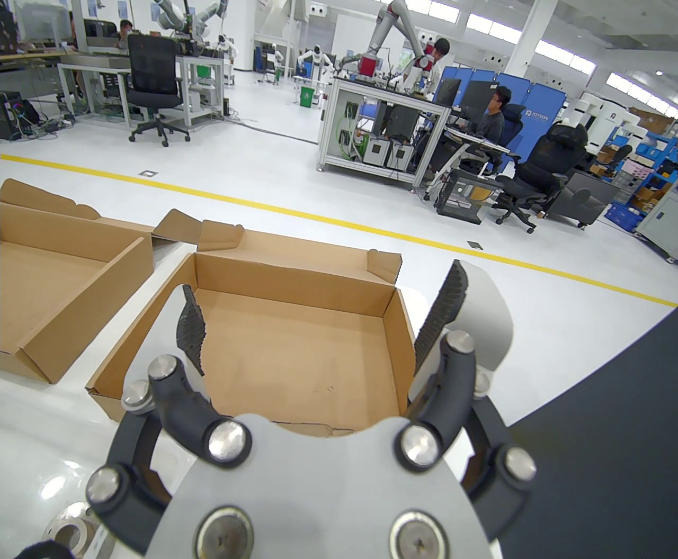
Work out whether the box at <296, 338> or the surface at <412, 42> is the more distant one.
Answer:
surface at <412, 42>
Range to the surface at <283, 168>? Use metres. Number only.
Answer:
2.70
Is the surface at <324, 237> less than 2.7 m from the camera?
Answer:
yes
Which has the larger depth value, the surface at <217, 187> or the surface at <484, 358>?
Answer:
surface at <217, 187>
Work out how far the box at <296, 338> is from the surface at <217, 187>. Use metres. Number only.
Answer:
2.14
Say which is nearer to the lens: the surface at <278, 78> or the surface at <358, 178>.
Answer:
surface at <358, 178>
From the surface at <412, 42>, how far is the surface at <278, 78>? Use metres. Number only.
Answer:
4.87
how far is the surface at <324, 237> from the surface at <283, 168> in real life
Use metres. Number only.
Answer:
1.27
